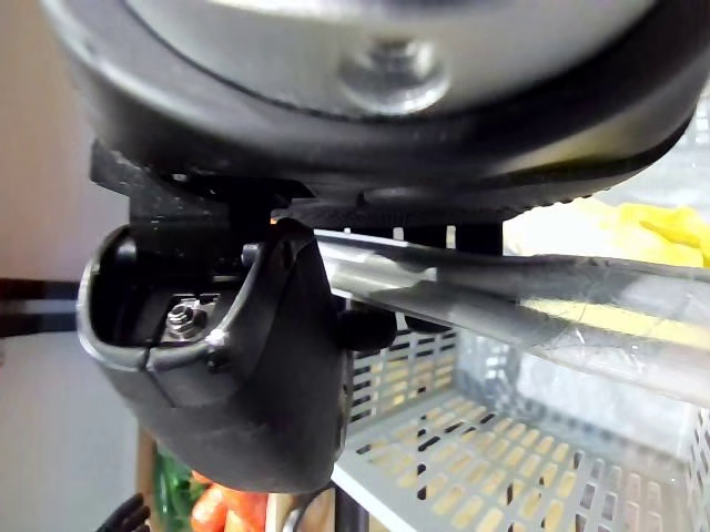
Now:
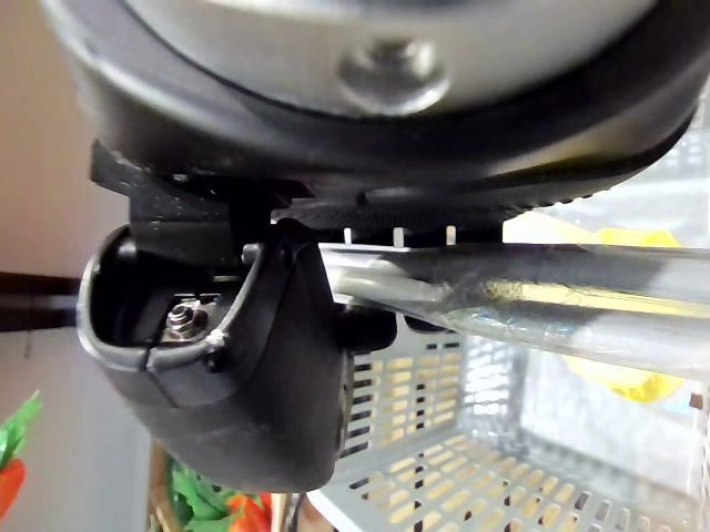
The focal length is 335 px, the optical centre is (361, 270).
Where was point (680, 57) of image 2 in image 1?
on the gripper
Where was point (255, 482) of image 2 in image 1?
on the gripper
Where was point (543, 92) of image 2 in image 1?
on the gripper
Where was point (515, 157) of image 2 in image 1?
on the gripper
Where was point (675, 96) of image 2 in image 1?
on the gripper
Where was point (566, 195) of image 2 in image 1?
on the gripper
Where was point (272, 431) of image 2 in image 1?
on the gripper
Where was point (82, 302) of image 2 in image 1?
on the gripper
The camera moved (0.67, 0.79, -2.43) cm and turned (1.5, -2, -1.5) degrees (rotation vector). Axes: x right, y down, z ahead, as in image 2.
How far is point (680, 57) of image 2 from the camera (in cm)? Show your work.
Same point in image 1: it moves with the camera, so can't triangulate
Estimated depth ~ 3.9 cm
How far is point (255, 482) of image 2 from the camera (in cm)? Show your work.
Same point in image 1: it moves with the camera, so can't triangulate
Estimated depth ~ 7.8 cm
